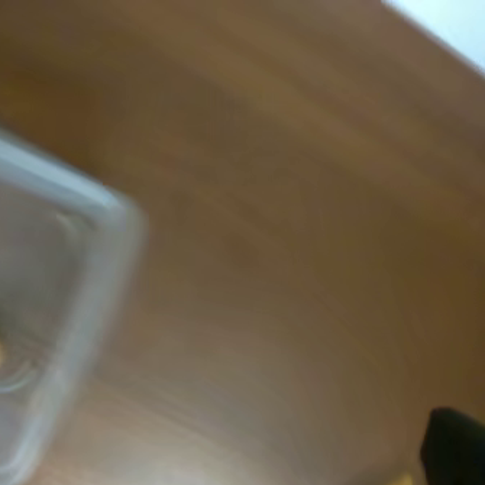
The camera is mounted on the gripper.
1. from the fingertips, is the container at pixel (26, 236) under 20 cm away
no
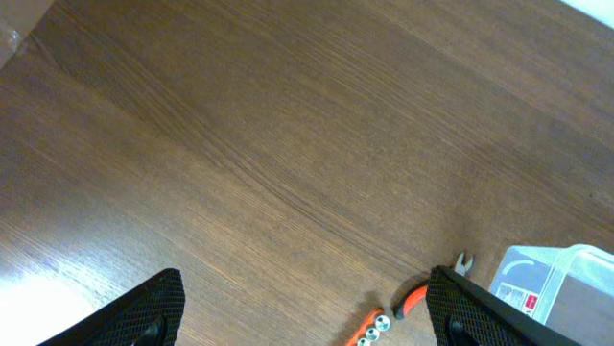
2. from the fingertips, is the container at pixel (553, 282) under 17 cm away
no
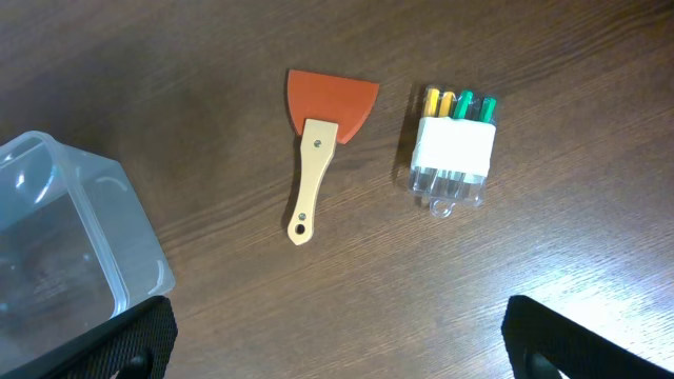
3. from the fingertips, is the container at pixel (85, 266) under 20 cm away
no
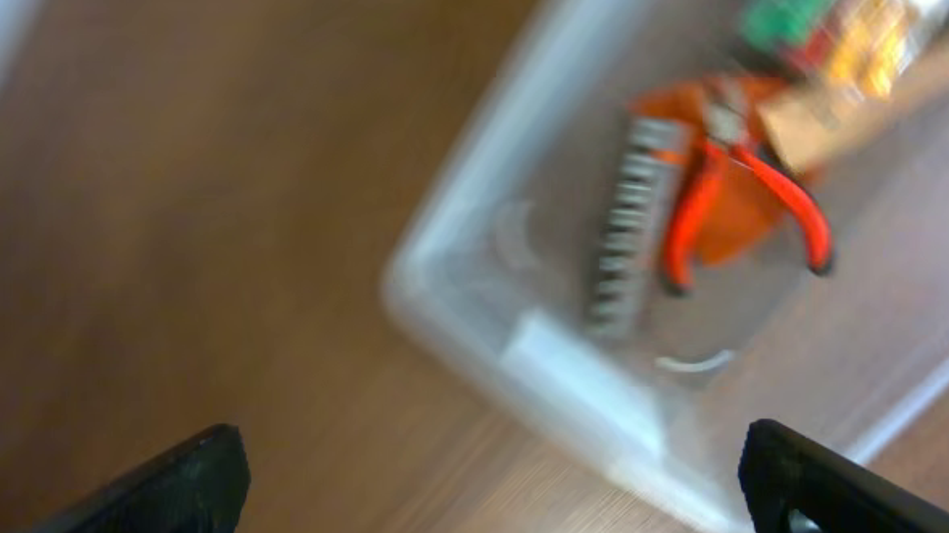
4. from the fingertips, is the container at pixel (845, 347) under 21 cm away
no
